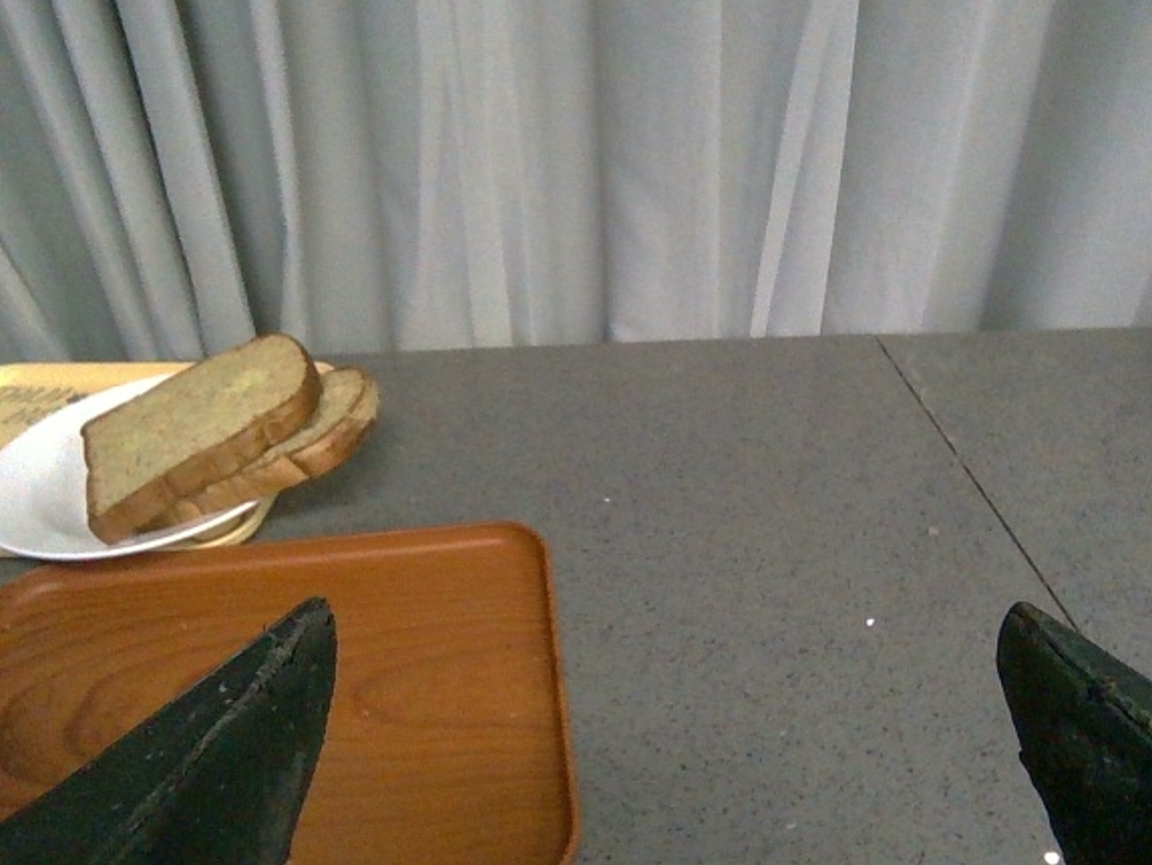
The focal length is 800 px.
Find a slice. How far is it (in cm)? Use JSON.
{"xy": [183, 435], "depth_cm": 46.4}
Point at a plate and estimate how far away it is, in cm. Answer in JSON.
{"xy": [27, 505], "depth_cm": 50.1}
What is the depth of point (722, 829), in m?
0.327
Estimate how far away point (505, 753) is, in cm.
35.7
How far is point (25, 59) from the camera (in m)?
0.537
